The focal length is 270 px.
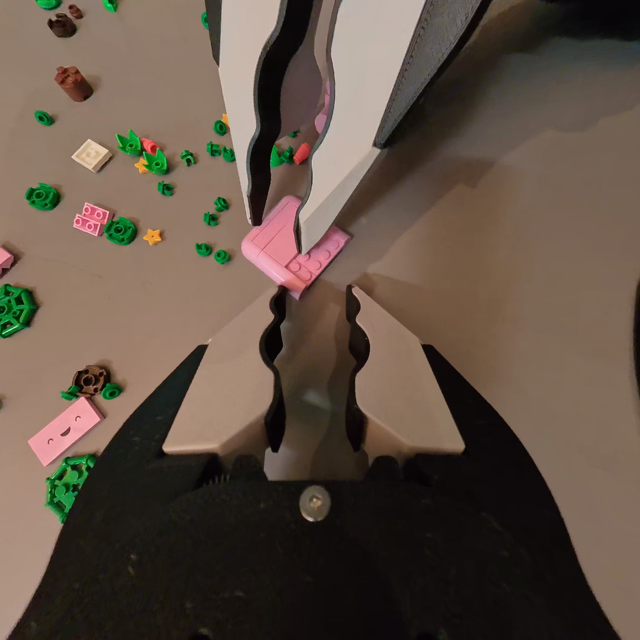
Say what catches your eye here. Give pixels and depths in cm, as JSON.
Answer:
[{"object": "face tile", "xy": [65, 431], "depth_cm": 13.4}]

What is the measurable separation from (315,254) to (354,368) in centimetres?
6.7

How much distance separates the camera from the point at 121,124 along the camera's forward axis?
17.6 cm

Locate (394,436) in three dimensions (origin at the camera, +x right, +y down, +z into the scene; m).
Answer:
(0.018, 0.029, 0.066)

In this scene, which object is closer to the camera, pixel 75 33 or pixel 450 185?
pixel 450 185

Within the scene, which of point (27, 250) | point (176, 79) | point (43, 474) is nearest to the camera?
point (43, 474)

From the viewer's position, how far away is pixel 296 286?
0.147 metres

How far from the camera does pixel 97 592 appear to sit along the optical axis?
4.0cm

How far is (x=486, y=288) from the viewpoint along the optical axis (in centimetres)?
15.5

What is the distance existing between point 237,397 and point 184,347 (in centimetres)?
8.7

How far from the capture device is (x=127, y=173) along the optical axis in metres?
0.168

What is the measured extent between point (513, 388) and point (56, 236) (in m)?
0.273

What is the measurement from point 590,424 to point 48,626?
0.206 m

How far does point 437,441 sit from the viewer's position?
0.065 meters

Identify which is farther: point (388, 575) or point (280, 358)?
point (280, 358)

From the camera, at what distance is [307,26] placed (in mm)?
100

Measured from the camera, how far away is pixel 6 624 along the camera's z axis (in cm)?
11.9

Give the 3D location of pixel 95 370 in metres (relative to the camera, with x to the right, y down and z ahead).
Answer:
(-0.117, 0.026, 0.140)
